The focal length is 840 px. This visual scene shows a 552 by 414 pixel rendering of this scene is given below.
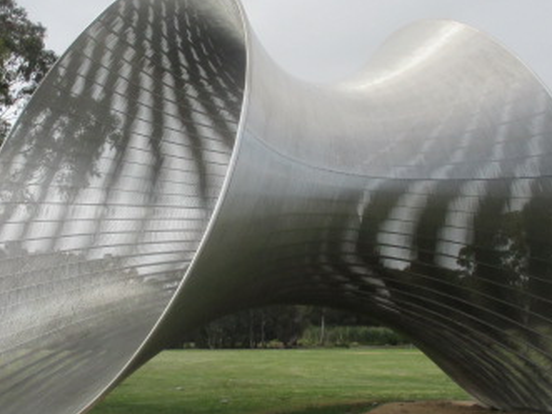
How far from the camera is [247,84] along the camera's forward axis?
1020cm

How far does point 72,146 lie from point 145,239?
2.66 metres

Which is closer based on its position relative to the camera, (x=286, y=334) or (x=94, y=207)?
(x=94, y=207)

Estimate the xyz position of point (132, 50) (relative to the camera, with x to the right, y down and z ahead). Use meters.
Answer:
(-2.71, -2.94, 15.79)

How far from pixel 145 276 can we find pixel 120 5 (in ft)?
17.7

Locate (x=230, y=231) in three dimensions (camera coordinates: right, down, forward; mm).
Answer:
(-539, 288, 9992)

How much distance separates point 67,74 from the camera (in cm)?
1528

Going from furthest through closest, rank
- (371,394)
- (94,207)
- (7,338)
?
(371,394) → (94,207) → (7,338)

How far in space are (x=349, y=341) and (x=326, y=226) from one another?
40.9 m

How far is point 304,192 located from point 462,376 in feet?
23.7

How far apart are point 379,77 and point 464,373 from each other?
20.6ft

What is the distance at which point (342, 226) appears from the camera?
13784 mm

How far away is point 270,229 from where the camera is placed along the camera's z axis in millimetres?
11782

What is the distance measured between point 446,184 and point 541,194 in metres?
1.47

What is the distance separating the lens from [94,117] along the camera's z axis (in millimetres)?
16118

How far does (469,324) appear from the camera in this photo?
15.5 metres

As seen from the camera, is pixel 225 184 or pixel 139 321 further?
pixel 139 321

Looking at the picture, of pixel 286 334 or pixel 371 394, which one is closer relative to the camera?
pixel 371 394

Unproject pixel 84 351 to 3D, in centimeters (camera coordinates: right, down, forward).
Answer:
(-317, 239, 1366)

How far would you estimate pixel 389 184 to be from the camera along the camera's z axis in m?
13.9

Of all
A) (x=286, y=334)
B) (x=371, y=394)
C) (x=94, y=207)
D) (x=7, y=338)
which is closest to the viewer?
(x=7, y=338)

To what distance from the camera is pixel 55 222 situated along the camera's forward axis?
50.9 feet

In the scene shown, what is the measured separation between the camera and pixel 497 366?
1613cm
